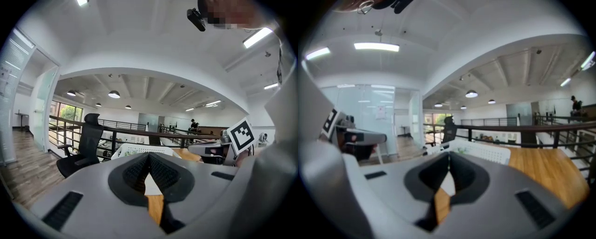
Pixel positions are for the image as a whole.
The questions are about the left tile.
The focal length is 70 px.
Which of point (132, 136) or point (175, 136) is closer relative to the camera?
point (175, 136)

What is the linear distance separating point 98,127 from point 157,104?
6613 mm

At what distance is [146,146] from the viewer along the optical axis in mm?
500

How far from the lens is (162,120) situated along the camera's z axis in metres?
7.163

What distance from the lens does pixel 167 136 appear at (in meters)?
1.185

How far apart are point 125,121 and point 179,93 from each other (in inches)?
218.34

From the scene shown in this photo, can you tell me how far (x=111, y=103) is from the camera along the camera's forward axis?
258.52 inches

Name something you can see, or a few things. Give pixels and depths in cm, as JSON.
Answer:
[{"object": "basket", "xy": [135, 150], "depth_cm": 48.6}]

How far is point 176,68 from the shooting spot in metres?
1.280

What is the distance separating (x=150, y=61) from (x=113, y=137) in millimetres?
1653

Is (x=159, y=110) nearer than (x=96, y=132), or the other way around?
(x=96, y=132)

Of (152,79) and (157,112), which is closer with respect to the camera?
(152,79)

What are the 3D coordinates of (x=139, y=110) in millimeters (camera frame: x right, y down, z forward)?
(-887, -847, 6925)

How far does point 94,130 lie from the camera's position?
0.882 metres

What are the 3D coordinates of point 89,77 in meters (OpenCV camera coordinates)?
(-3.755, -2.584, 3.304)

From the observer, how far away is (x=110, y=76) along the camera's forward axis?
2544 mm

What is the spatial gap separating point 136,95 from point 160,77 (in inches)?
205.38

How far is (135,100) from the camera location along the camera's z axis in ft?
22.653
